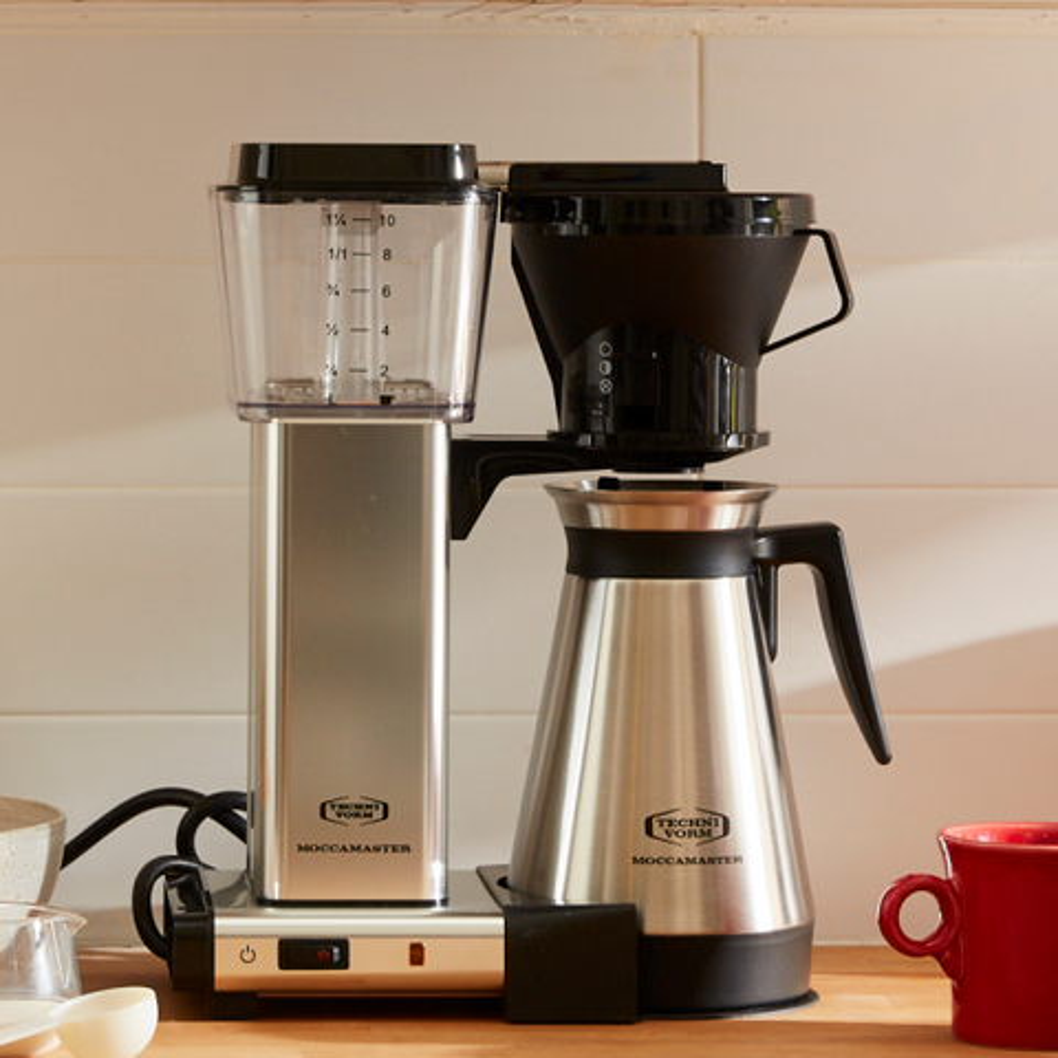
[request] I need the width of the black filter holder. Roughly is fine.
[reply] 157 mm
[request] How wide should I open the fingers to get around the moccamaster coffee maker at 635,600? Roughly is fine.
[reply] 263 mm
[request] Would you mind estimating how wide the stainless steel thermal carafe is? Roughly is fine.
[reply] 154 mm
